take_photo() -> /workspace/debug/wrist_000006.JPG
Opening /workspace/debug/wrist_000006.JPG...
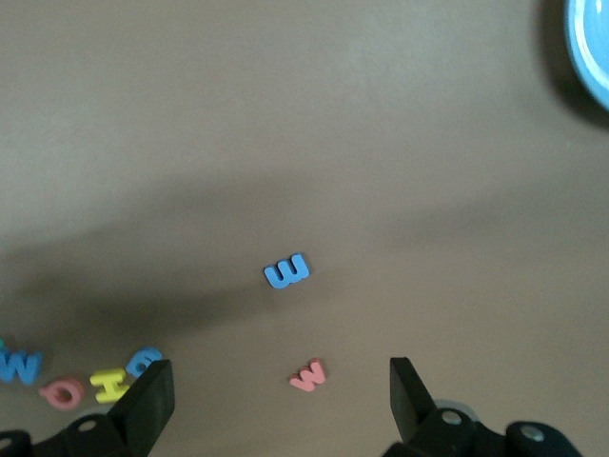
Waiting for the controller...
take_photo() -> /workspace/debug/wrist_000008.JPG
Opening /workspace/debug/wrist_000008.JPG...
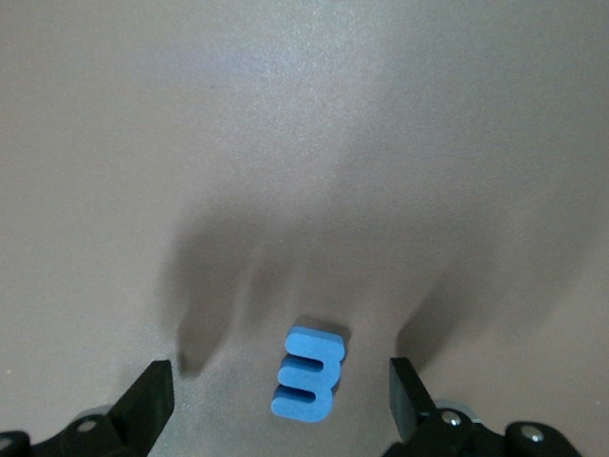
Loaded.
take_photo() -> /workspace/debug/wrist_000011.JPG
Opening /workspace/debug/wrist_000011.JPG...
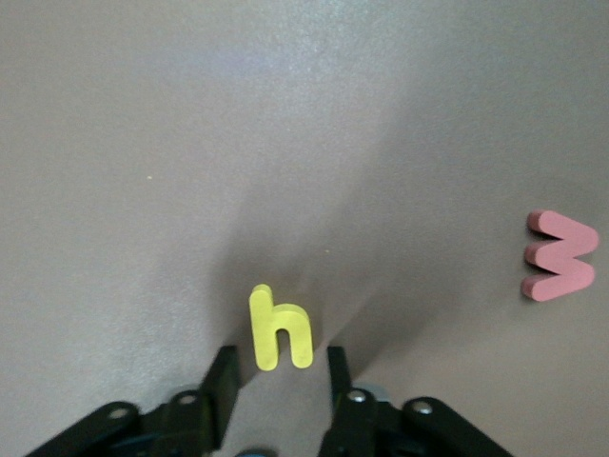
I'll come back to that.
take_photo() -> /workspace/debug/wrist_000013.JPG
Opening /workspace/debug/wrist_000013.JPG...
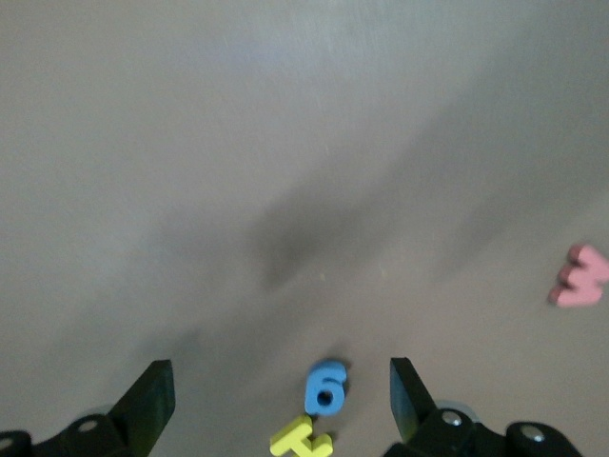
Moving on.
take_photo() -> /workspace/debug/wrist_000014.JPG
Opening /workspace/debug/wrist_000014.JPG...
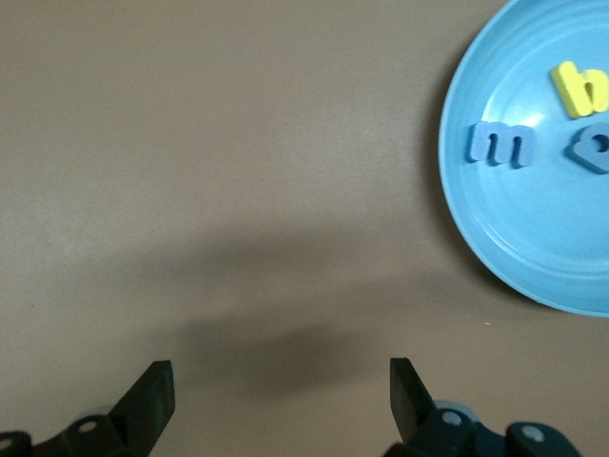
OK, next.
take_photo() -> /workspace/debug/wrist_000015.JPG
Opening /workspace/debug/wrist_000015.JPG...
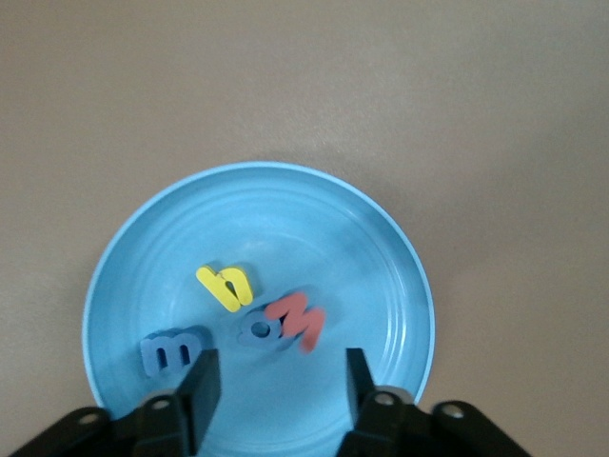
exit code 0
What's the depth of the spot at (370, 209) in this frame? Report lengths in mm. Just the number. 209
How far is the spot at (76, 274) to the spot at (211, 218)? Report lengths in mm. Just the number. 91
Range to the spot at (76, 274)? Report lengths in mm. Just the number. 223
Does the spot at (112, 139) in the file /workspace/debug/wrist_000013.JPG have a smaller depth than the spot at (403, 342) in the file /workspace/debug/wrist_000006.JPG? yes
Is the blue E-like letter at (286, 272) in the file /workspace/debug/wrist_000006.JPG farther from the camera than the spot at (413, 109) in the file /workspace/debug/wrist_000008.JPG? yes
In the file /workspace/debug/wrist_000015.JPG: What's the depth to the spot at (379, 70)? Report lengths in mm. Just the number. 225
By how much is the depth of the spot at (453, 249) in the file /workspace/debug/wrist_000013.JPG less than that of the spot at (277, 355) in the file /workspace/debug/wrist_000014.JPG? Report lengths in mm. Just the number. 41
